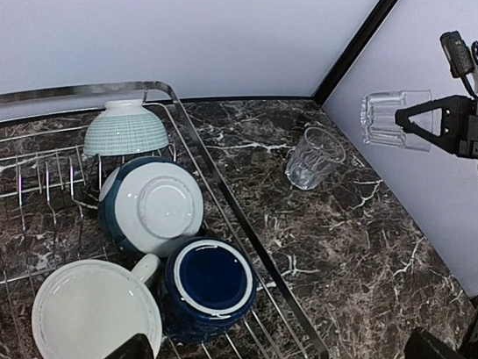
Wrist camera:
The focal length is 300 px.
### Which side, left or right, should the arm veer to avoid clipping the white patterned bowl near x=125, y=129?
Right.

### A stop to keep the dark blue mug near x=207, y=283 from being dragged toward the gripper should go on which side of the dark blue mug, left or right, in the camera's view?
Right.

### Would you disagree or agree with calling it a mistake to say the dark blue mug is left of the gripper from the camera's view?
Disagree.

